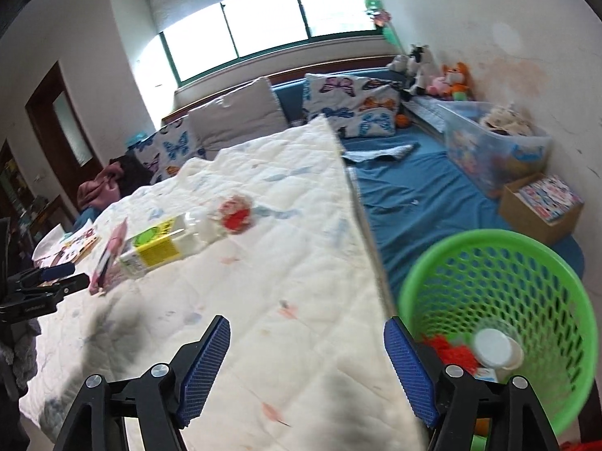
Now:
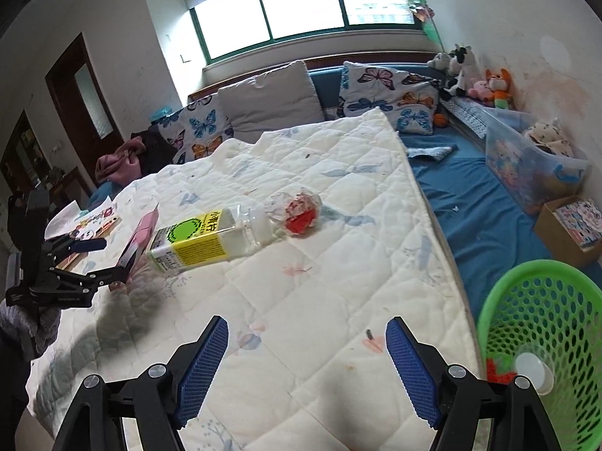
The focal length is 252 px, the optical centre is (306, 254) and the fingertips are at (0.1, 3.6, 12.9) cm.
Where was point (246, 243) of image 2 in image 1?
[196, 242]
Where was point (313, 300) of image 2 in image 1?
[243, 282]
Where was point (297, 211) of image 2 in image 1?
[230, 211]
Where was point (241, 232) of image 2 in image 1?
[191, 234]
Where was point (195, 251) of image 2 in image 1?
[155, 253]
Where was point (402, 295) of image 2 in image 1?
[314, 269]
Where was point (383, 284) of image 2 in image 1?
[300, 263]
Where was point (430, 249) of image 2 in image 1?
[347, 229]
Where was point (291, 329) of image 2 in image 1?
[224, 305]
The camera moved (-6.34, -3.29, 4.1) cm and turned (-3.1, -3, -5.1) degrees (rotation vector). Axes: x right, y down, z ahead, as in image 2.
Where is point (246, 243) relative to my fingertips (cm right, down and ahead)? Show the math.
In image 1: (196, 242)
Lens distortion: too large to triangulate
Estimated depth ≈ 28.1 cm
Right of the camera = (x - centre x) * depth / focal length = (246 - 306) * 28.1 / 252 = -6.7 cm
Down from the camera = (y - centre y) * depth / focal length = (243 - 254) * 28.1 / 252 = -1.2 cm
From the fingertips = (right, down, depth) - fingertips = (-6.7, -1.2, 28.1) - (0.1, 3.6, 12.9) = (-6.8, -4.8, 15.2) cm
Between the fingers? no
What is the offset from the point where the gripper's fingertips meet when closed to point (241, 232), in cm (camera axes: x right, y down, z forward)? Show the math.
In image 1: (191, 234)
Lens distortion: too large to triangulate
Estimated depth ≈ 27.1 cm
Right of the camera ≈ -7.2 cm
Down from the camera ≈ -2.4 cm
From the fingertips = (right, down, depth) - fingertips = (-7.2, -2.4, 27.1) - (0.1, 3.6, 12.9) = (-7.3, -6.0, 14.2) cm
Between the fingers? no
